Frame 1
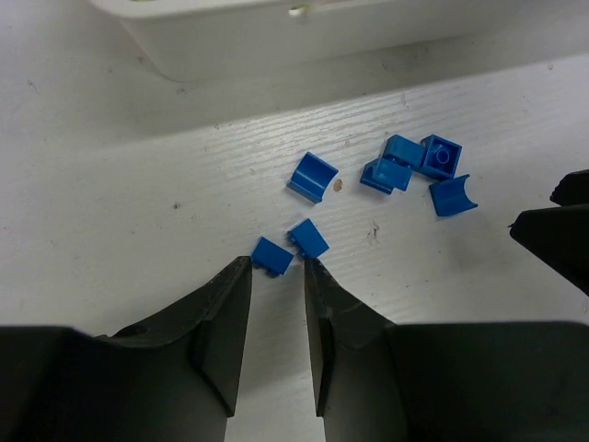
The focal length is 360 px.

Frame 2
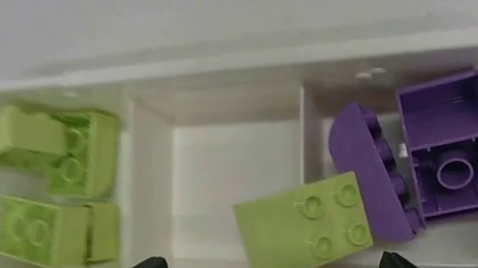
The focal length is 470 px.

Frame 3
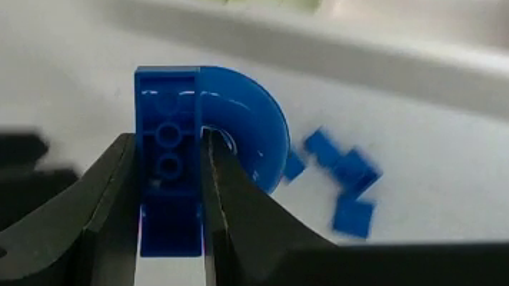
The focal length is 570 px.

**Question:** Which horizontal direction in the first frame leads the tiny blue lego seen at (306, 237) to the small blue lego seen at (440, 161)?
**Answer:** right

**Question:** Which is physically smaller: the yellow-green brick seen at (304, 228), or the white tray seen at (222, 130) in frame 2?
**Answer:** the yellow-green brick

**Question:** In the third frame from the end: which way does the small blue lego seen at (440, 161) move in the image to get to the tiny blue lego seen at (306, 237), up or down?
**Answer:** down

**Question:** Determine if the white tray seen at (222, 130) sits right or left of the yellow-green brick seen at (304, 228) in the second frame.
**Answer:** left

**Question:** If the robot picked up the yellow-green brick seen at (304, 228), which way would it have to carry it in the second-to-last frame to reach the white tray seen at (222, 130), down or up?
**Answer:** up

